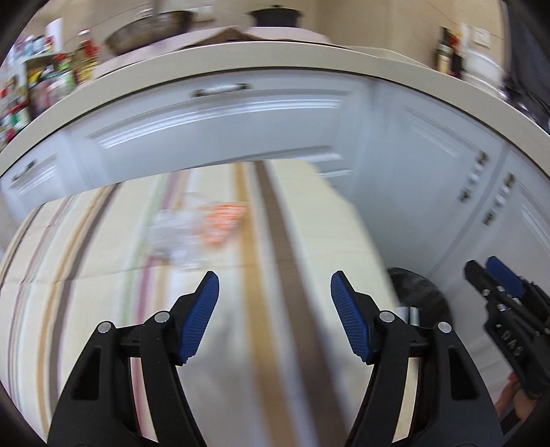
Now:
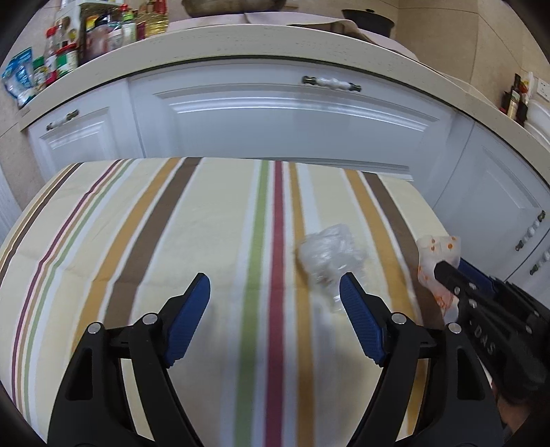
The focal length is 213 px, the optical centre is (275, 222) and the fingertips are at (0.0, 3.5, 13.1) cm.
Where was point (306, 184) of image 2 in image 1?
[193, 185]
